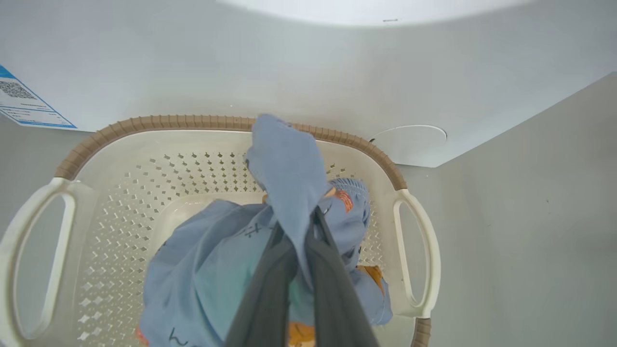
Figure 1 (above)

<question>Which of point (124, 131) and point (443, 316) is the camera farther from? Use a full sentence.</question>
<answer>Given point (124, 131) and point (443, 316), the farther one from the lens is point (443, 316).</answer>
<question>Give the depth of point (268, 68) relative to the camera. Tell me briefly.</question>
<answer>In this image, the depth of point (268, 68) is roughly 20.5cm.</answer>
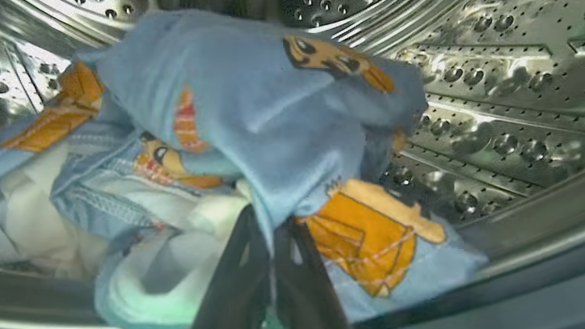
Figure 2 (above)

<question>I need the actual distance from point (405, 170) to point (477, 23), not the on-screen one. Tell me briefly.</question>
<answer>The distance of point (405, 170) from point (477, 23) is about 13.0cm.</answer>
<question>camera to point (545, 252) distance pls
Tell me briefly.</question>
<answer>From the viewpoint of this photo, point (545, 252) is 12.2cm away.</answer>
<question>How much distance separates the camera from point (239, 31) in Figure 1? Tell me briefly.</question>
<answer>Point (239, 31) in Figure 1 sits 16.7cm from the camera.</answer>
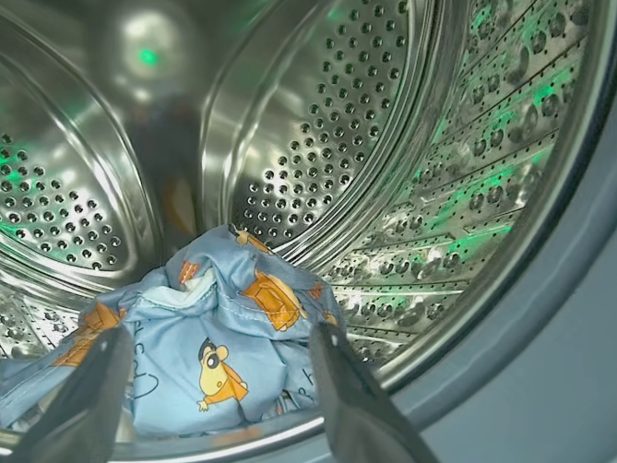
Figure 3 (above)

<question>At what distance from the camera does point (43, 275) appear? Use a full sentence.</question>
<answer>Relative to the camera, point (43, 275) sits at a depth of 43.3cm.</answer>
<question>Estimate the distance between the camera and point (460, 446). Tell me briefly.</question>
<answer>From the lens, point (460, 446) is about 18.3cm away.</answer>
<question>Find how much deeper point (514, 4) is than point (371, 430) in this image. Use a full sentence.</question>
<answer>From the viewpoint, point (514, 4) is farther than point (371, 430) by approximately 28.2cm.</answer>
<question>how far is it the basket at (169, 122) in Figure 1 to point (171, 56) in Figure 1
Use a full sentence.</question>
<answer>The distance of the basket at (169, 122) in Figure 1 from point (171, 56) in Figure 1 is about 5.2cm.</answer>
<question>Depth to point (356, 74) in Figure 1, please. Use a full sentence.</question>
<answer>In camera coordinates, point (356, 74) in Figure 1 has a depth of 21.2cm.</answer>
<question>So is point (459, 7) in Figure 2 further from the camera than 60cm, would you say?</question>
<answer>no</answer>
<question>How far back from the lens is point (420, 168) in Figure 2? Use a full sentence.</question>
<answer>The z-distance from the camera to point (420, 168) in Figure 2 is 28.3cm.</answer>
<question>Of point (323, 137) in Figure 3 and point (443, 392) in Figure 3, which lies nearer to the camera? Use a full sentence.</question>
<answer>Comparing point (323, 137) in Figure 3 with point (443, 392) in Figure 3, the nearer to the camera is point (443, 392) in Figure 3.</answer>
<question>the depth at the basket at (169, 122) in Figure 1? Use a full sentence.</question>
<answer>The estimated depth of the basket at (169, 122) in Figure 1 from the camera is 19.9cm.</answer>
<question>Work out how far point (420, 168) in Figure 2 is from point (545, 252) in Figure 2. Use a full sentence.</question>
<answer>Taking depth into account, point (420, 168) in Figure 2 and point (545, 252) in Figure 2 are 16.4cm apart.</answer>
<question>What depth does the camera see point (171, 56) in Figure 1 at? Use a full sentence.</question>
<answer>The camera sees point (171, 56) in Figure 1 at a depth of 18.7cm.</answer>
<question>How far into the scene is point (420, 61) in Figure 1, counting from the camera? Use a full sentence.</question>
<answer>Looking through the camera, point (420, 61) in Figure 1 is about 19.7cm away.</answer>
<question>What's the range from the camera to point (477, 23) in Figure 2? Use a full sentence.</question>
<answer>Point (477, 23) in Figure 2 has a depth from the camera of 30.6cm.</answer>
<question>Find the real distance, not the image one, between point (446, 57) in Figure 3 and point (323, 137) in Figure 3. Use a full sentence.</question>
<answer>Point (323, 137) in Figure 3 lies at a distance from point (446, 57) in Figure 3 of about 12.9cm.</answer>
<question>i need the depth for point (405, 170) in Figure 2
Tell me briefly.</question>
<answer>The camera is separated from point (405, 170) in Figure 2 by 28.9cm.</answer>
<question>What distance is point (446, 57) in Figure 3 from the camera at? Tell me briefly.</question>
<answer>Point (446, 57) in Figure 3 is at a depth of 44.2cm.</answer>
